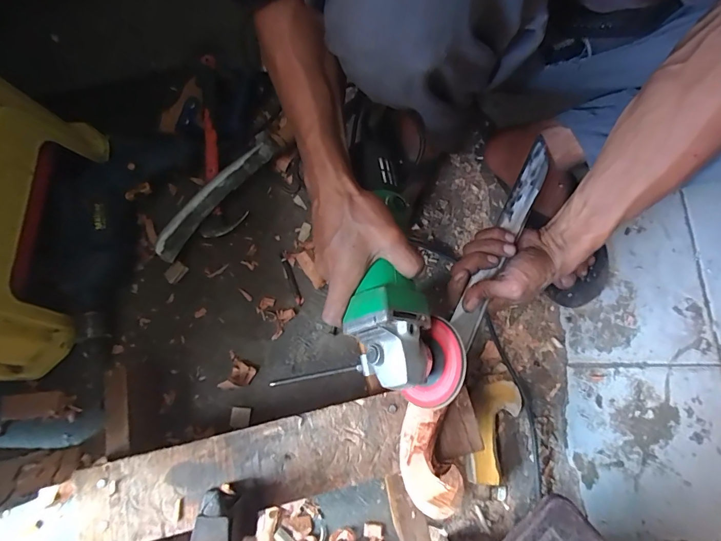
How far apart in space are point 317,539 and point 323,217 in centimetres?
38.8

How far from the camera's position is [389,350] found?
351 mm

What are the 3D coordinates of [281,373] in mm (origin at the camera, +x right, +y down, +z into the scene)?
(-106, 139, 525)

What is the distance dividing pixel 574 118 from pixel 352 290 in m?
0.35

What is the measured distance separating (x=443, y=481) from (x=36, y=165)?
575mm

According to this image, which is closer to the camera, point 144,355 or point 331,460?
point 331,460

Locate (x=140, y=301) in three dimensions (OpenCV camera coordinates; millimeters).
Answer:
(-304, 42, 540)

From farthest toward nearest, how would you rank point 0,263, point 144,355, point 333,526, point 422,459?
point 144,355, point 333,526, point 0,263, point 422,459

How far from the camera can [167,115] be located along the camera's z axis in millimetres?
583

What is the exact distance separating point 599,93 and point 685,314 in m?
0.33

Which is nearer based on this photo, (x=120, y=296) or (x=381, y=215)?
(x=381, y=215)

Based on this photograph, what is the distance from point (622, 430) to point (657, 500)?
8.5cm

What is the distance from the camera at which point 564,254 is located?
41.3cm

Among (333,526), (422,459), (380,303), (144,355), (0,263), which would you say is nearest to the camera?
(380,303)

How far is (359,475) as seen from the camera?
0.40m

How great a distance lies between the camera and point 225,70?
593 millimetres

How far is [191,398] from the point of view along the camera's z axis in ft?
1.68

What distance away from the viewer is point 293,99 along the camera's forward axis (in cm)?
35.9

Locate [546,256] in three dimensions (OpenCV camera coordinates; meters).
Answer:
(0.196, -0.014, 0.411)

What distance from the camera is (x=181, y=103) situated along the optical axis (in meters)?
0.59

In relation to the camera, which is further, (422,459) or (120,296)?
(120,296)

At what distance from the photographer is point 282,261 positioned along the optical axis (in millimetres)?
560

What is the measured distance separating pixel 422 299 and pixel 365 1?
9.53 inches
